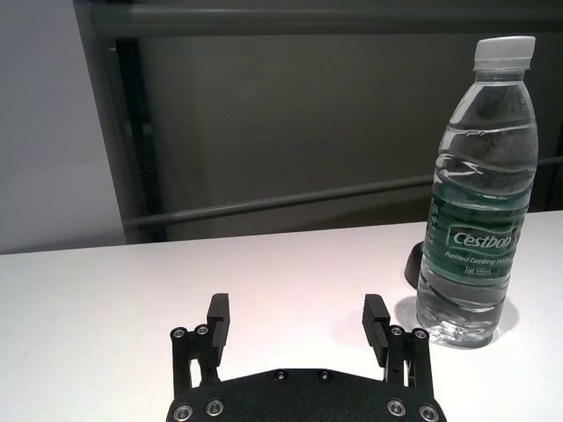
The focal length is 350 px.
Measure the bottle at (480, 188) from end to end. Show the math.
Physical span ≈ 22.0 cm
Edges: (448, 342), (513, 37)
Span in the image = √((513 - 448)² + (342 - 37)²) = 312 px
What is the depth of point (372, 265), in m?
0.397
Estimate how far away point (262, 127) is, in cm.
86.6
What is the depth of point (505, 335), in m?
0.284
